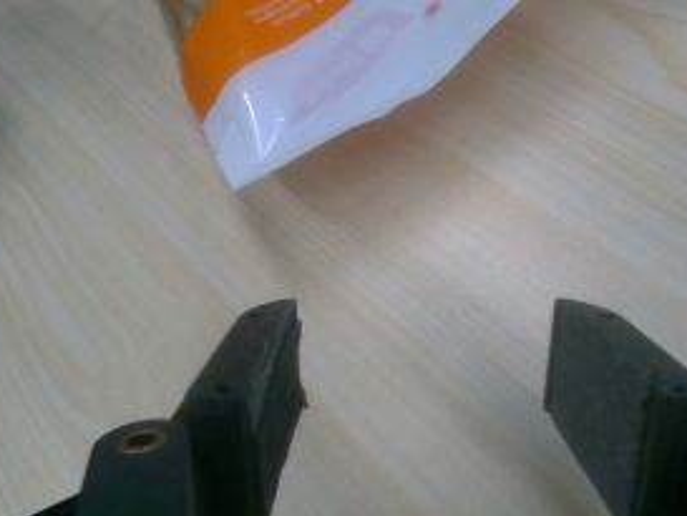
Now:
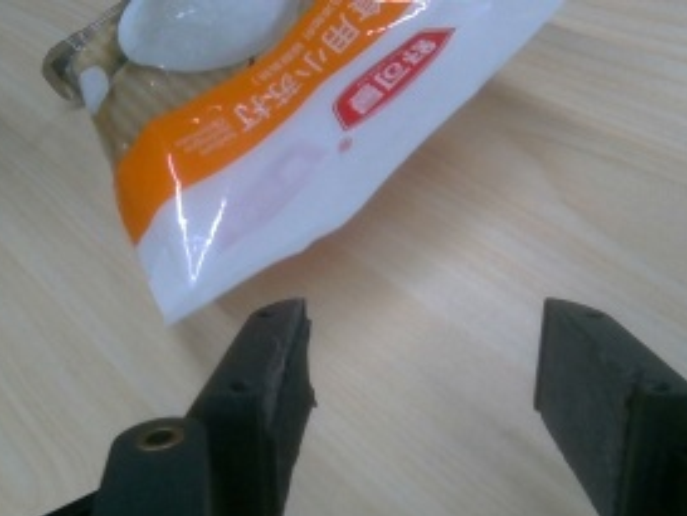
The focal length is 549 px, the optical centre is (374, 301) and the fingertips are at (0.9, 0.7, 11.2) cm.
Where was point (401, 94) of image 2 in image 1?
out of view
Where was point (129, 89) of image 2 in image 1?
out of view
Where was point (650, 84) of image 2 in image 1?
out of view
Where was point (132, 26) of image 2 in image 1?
out of view
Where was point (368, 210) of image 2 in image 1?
[446, 87]
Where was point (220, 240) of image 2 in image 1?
[292, 112]
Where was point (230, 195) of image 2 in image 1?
[304, 66]
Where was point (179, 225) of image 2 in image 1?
[249, 99]
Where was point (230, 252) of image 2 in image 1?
[302, 124]
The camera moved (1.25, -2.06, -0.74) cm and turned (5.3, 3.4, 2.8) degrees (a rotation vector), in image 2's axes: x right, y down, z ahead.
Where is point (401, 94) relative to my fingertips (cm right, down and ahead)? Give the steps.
In image 1: out of view, so can't triangulate
Depth ≈ 17.5 cm
Right of the camera = (x - centre x) × depth / focal length = (401 - 374) × 17.5 / 549 = 0.9 cm
Down from the camera = (y - centre y) × depth / focal length = (94 - 301) × 17.5 / 549 = -6.6 cm
Offset = (right, down, depth) - fingertips = (0.9, -6.6, 17.5) - (0.9, 0.7, 11.2) = (0.0, -7.3, 6.3) cm
Between the fingers? no
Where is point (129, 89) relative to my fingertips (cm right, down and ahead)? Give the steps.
In image 1: out of view, so can't triangulate
Depth ≈ 21.7 cm
Right of the camera = (x - centre x) × depth / focal length = (129 - 374) × 21.7 / 549 = -9.7 cm
Down from the camera = (y - centre y) × depth / focal length = (89 - 301) × 21.7 / 549 = -8.4 cm
Offset = (right, down, depth) - fingertips = (-9.7, -8.4, 21.7) - (0.9, 0.7, 11.2) = (-10.6, -9.1, 10.5) cm
Between the fingers? no
